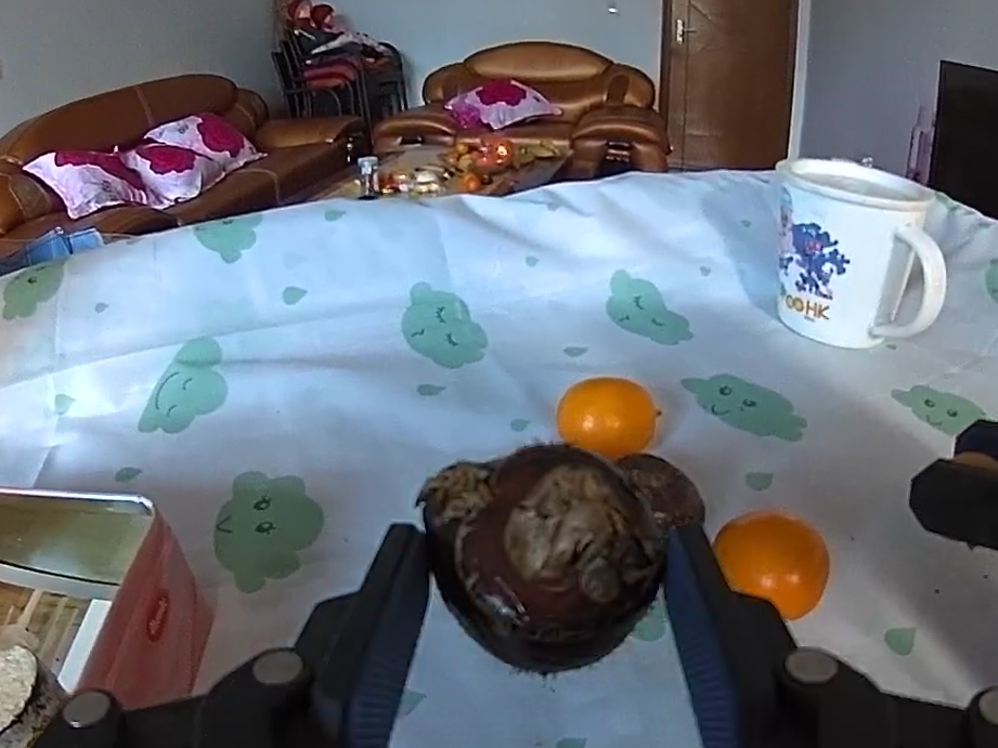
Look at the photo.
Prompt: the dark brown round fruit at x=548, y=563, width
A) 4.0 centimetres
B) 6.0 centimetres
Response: A

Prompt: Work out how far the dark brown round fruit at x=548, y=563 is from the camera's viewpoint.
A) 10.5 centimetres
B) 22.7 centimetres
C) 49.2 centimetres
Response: A

